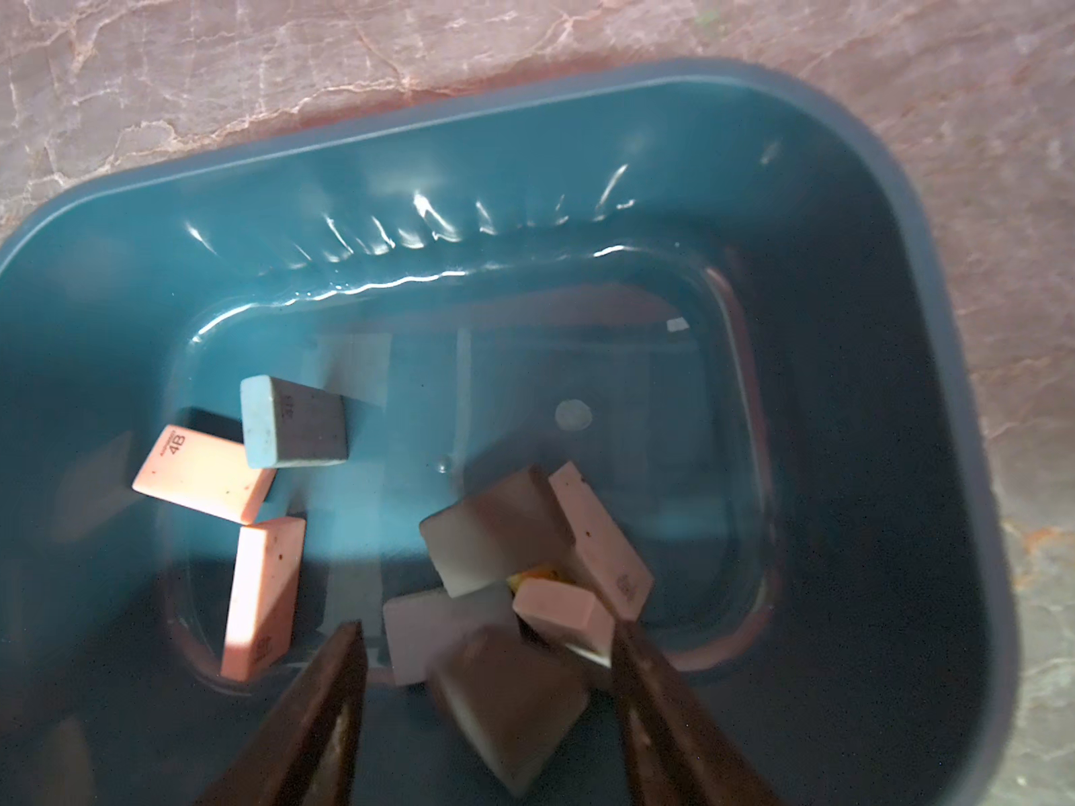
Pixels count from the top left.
**Roughly how far is the teal storage box at <618, 273> from the eraser at <197, 471> in the actual scene, in centimeters?**
16.7 centimetres

**What is the maximum extent of the eraser at <197, 471>, in centimeters?**
4.7 centimetres

